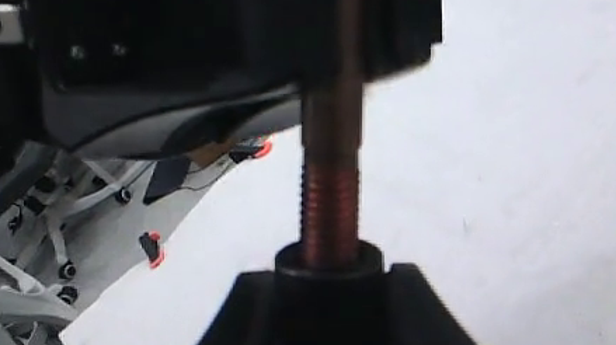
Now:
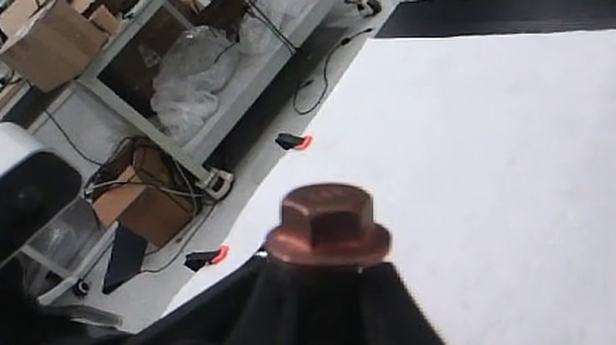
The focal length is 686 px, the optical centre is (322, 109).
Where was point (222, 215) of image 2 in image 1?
hidden
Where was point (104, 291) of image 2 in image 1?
[145, 201]
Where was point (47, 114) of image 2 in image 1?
hidden
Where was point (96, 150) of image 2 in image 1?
hidden
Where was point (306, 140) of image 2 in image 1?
hidden
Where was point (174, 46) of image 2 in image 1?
out of view
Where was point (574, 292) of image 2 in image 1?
out of view
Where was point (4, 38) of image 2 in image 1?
out of view
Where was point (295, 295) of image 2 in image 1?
on the gripper
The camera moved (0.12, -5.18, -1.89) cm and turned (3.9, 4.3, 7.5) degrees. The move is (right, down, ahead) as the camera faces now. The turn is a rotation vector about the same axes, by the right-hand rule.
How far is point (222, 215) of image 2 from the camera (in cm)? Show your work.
In image 1: hidden, so can't triangulate
Depth ≈ 242.7 cm
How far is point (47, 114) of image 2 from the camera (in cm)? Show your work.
In image 1: hidden, so can't triangulate
Depth ≈ 232.6 cm
